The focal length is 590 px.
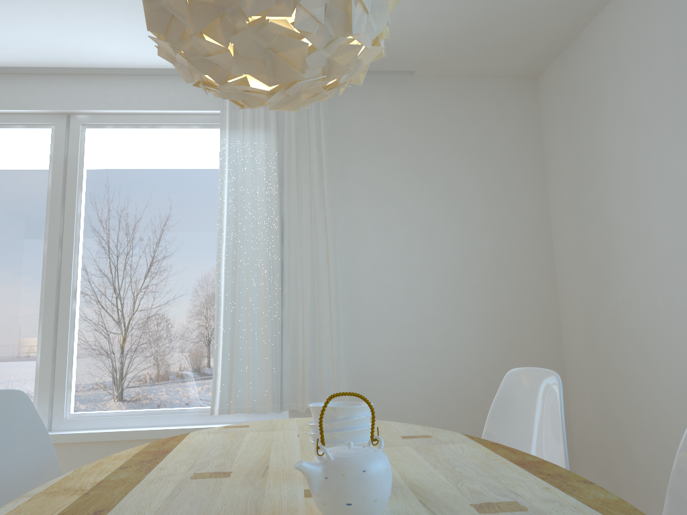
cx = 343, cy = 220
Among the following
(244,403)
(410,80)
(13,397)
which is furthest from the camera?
(410,80)

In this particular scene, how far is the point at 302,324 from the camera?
350 cm

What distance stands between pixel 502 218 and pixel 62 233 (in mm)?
2758

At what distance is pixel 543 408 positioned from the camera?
2.09 m

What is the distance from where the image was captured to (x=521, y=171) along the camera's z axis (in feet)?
12.8

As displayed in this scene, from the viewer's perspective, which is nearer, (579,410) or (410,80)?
(579,410)

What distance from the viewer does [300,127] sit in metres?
3.75

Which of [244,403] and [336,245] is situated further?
[336,245]

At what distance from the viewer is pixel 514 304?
3.71 meters

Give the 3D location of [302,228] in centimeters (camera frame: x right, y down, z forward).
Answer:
(-25, 5, 361)

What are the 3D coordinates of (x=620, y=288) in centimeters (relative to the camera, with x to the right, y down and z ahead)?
(142, 35, 304)

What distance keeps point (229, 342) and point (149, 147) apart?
135 cm

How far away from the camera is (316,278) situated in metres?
3.57

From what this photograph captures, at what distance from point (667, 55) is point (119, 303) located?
321 centimetres

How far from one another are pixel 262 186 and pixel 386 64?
1093mm

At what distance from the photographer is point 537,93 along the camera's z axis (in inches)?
157

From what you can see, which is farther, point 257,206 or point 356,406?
point 257,206

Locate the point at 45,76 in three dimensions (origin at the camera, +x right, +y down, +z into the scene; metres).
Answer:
(-1.87, -0.90, 3.73)

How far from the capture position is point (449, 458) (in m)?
1.50

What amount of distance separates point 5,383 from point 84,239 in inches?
36.6

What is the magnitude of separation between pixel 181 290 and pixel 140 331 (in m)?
0.34

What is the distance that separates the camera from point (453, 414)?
355 cm

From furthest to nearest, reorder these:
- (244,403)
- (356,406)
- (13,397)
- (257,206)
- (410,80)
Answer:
(410,80) → (257,206) → (244,403) → (13,397) → (356,406)
